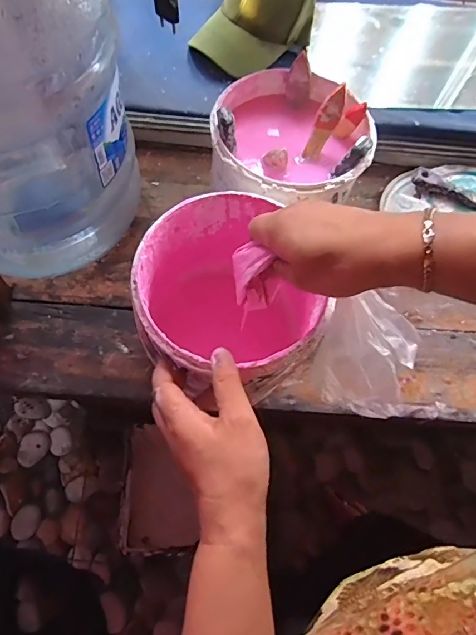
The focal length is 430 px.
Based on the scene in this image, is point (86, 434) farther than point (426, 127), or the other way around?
point (86, 434)

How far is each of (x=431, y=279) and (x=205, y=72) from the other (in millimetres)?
581

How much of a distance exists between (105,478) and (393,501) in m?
0.725

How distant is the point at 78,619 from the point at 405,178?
1.085 metres

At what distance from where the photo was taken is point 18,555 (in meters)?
0.980

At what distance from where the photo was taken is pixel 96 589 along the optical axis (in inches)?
38.78

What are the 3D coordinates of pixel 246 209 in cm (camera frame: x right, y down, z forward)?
(0.7, -10.9, 43.2)

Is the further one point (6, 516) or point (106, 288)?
point (6, 516)

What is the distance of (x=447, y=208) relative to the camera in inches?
24.50

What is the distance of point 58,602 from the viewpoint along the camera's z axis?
0.948 meters

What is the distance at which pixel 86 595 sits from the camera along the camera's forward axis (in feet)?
3.186

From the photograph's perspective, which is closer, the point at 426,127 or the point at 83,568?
the point at 426,127

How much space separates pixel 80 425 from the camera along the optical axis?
1115 millimetres

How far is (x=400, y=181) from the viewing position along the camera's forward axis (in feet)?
2.085

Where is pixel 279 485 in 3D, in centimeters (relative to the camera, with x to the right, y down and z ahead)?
(9.5, 39.6, 104.9)

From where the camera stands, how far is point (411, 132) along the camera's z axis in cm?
64.6

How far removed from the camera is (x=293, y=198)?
445 millimetres

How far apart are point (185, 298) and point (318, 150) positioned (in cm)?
22.8

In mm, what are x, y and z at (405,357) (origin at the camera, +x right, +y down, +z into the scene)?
(144, 34, 390)

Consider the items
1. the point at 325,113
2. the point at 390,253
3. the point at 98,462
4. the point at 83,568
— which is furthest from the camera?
the point at 98,462

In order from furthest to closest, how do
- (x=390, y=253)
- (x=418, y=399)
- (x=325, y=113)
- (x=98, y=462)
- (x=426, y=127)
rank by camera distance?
(x=98, y=462) > (x=426, y=127) > (x=418, y=399) > (x=325, y=113) > (x=390, y=253)

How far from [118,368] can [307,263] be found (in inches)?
12.43

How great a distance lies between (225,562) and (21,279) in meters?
0.434
